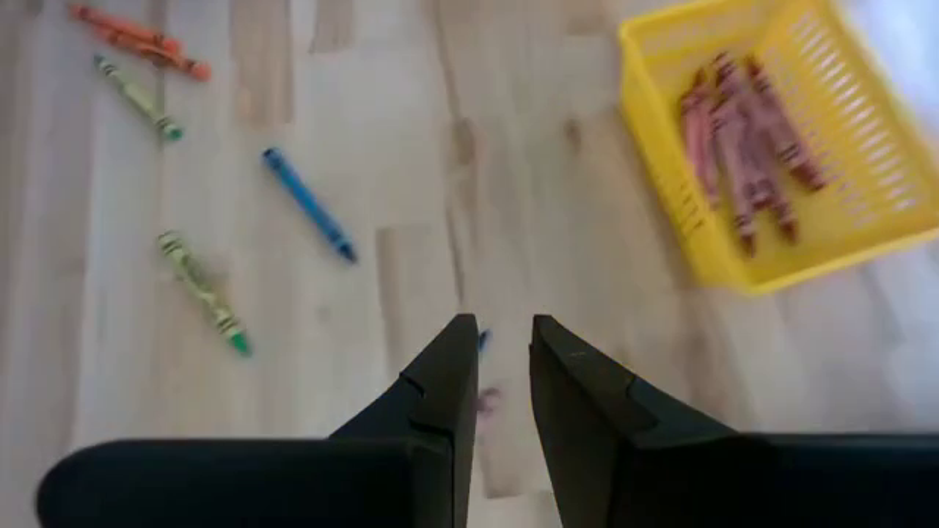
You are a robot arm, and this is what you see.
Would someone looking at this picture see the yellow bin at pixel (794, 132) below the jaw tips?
no
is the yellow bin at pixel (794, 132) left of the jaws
no
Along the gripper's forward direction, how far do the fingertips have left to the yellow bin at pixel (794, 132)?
188 millimetres
